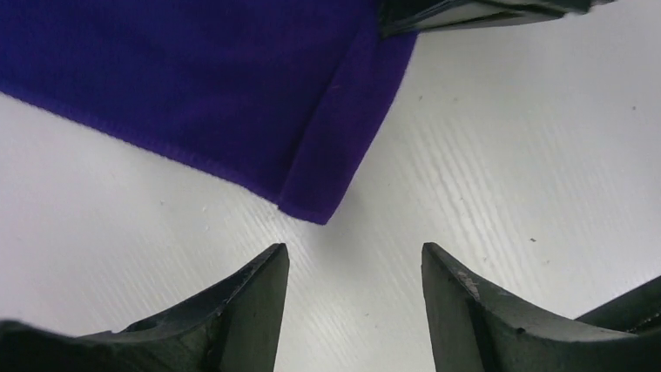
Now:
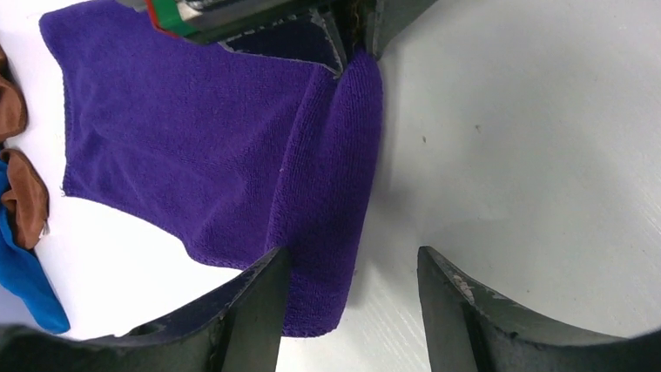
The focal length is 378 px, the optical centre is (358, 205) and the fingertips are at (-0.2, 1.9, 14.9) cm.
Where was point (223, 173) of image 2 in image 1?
[208, 77]
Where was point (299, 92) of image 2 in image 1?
[339, 33]
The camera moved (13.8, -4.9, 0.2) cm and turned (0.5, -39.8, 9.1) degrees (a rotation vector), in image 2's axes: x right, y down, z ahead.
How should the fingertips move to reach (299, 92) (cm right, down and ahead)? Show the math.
Same point in image 1: (339, 33)
Lens distortion: small
Without the rotation = (339, 33) rotated by (-0.5, 39.8, -9.1) degrees = (602, -17)
Shift in x = 602 - 299 = 303 px
Pixels from centre = 602 - 358 = 244 px
Depth = (focal length × move right - pixels from centre × move ahead) / shift = (378 × 13.8 - 244 × 0.2) / 303 = (5216.4 - 48.8) / 303 = 5167.6 / 303 = 17.1 cm
Right of the camera = (x - centre x) × depth / focal length = (299 - 358) × 17.1 / 378 = -2.7 cm
Down from the camera = (y - centre y) × depth / focal length = (92 - 205) × 17.1 / 378 = -5.1 cm
From the fingertips = (right, down, depth) - fingertips = (-2.7, -5.1, 17.1) - (-0.2, 1.9, 14.9) = (-2.5, -7.0, 2.2) cm
Would the fingertips close on that exact spot? no
